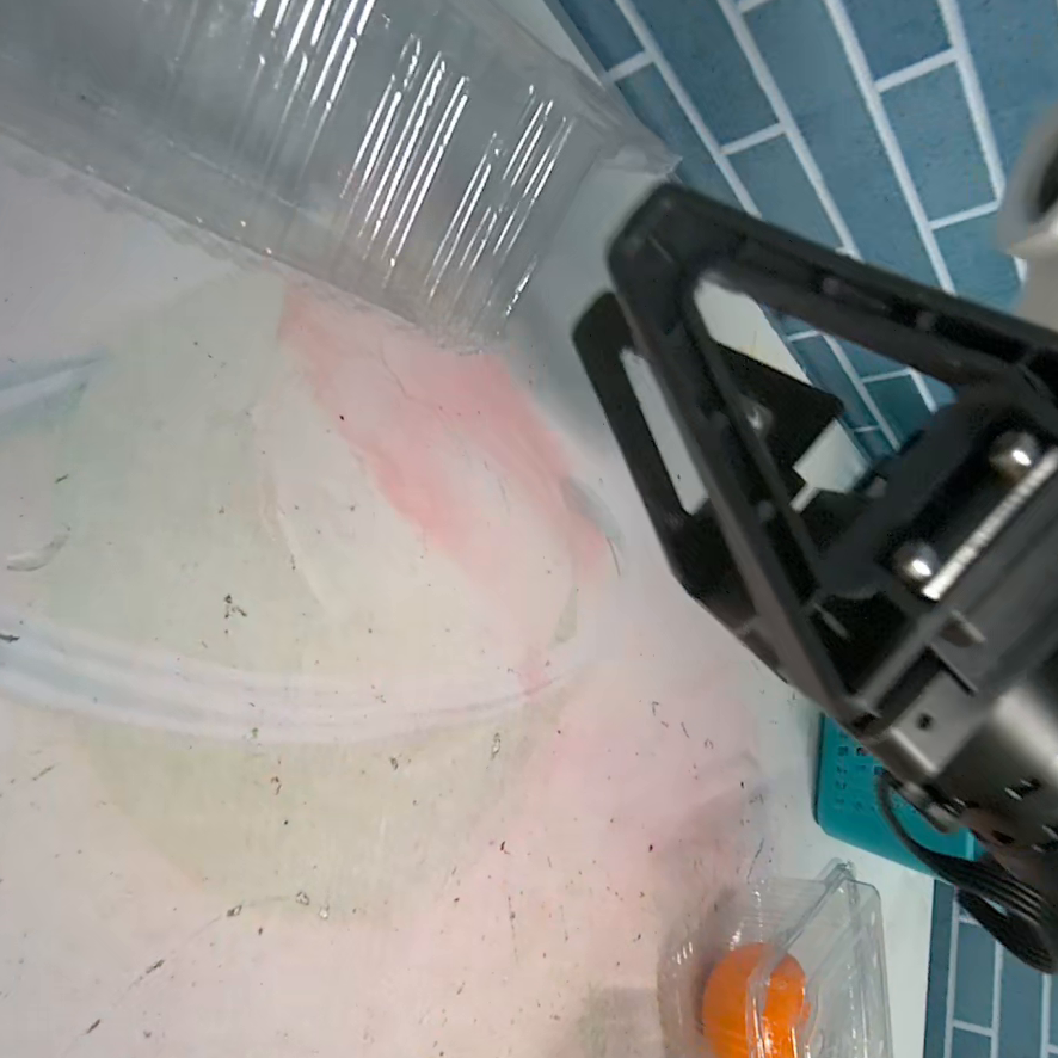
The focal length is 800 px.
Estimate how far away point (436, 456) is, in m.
0.287
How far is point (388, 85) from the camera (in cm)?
27.2
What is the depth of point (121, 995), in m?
0.201
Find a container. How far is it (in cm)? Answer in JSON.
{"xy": [222, 29], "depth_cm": 22.6}
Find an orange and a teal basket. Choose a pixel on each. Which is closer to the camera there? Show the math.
Orange: pixel (748, 1044), depth: about 39.1 cm
Teal basket: pixel (852, 820), depth: about 51.7 cm
Depths: 39.1 < 51.7
Closer to the camera: orange
